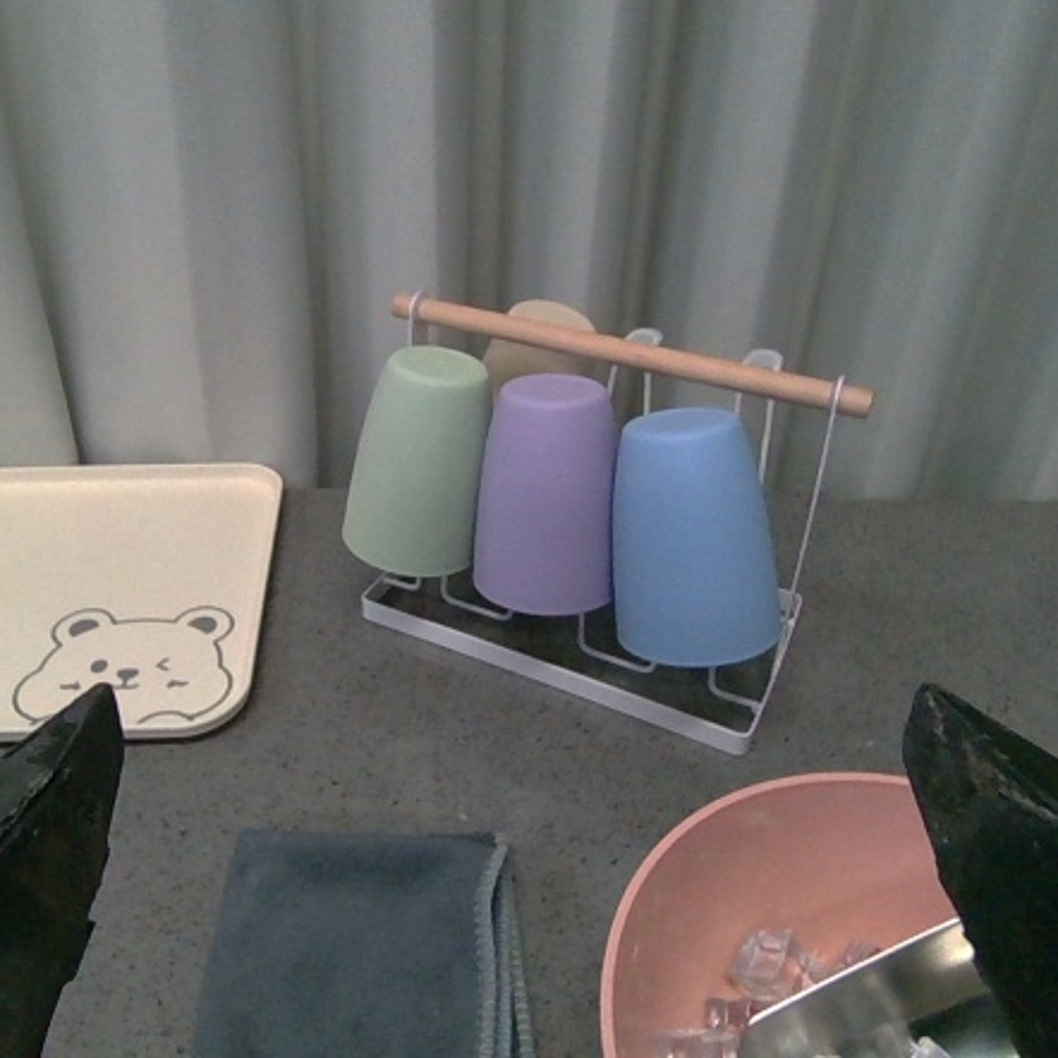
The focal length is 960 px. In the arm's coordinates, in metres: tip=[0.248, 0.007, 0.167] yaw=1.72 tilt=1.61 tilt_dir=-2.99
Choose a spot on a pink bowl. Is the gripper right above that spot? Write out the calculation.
Pink bowl: pixel (824, 855)
Where the gripper would land: below the image
Error right in the image ~ 0.133 m
Error up in the image ~ 0.163 m
Image right, in the arm's axes = (cos(yaw), sin(yaw)) = (cos(1.72), sin(1.72)) = (-0.149, 0.989)
Image up, in the arm's axes = (-sin(yaw), cos(yaw)) = (-0.989, -0.149)
Move = error right * image right + error up * image up = 0.133 * (-0.149, 0.989) + 0.163 * (-0.989, -0.149) = (-0.181, 0.107) m
New position = tip + move = (0.248, 0.007) + (-0.181, 0.107) = (0.067, 0.114) m
Length of the move = sqrt((-0.181)**2 + 0.107**2) = 0.210 m
Lined up (within 0.02 m)? 0.210 >= 0.02, so no
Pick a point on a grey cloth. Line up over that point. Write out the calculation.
Grey cloth: pixel (360, 944)
Where the gripper would land: below the image
Error right in the image ~ -0.038 m
Error up in the image ~ 0.174 m
Image right, in the arm's axes = (cos(yaw), sin(yaw)) = (cos(1.72), sin(1.72)) = (-0.149, 0.989)
Image up, in the arm's axes = (-sin(yaw), cos(yaw)) = (-0.989, -0.149)
Move = error right * image right + error up * image up = -0.038 * (-0.149, 0.989) + 0.174 * (-0.989, -0.149) = (-0.166, -0.064) m
New position = tip + move = (0.248, 0.007) + (-0.166, -0.064) = (0.082, -0.057) m
Length of the move = sqrt((-0.166)**2 + (-0.064)**2) = 0.178 m
Lined up before the move (within 0.02 m)? 0.178 >= 0.02, so no
